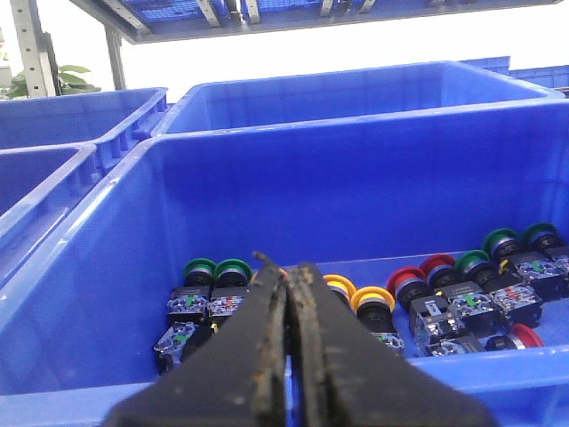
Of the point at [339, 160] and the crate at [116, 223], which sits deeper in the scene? The point at [339, 160] sits farther back.
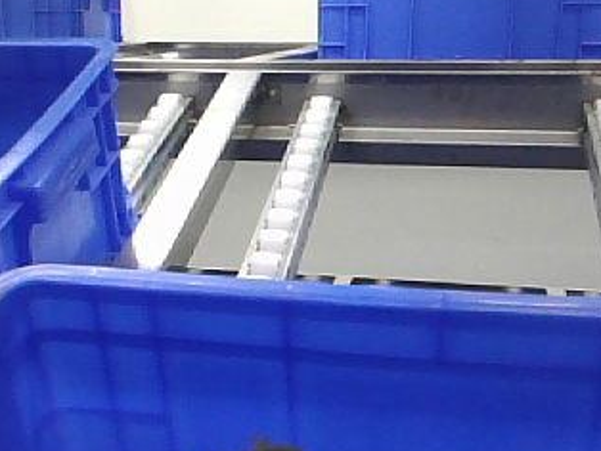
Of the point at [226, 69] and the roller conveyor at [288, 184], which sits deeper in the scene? The point at [226, 69] sits farther back.
